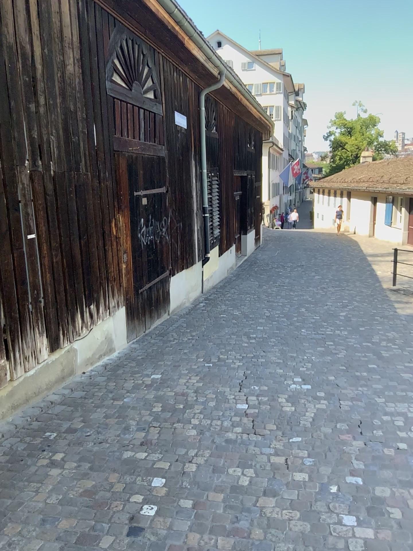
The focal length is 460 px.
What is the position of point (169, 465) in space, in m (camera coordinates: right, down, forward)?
(-0.25, 1.27, 3.06)

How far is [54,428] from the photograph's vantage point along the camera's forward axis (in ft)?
11.9

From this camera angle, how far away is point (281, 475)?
2902mm

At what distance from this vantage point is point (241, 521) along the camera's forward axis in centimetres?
247

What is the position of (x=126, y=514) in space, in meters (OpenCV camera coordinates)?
(-0.44, 1.33, 2.54)

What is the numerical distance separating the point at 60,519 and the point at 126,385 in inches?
83.2

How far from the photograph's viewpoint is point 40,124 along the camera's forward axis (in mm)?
4148

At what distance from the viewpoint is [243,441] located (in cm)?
339

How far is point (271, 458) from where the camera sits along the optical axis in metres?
3.12

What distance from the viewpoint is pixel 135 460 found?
3113 millimetres

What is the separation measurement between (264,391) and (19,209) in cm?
275

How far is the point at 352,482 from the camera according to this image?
281cm

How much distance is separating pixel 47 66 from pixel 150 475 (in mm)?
3660

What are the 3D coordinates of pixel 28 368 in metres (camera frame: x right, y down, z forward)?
(-1.57, 0.82, 4.01)

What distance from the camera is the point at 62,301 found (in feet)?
14.9

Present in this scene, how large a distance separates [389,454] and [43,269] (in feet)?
10.5
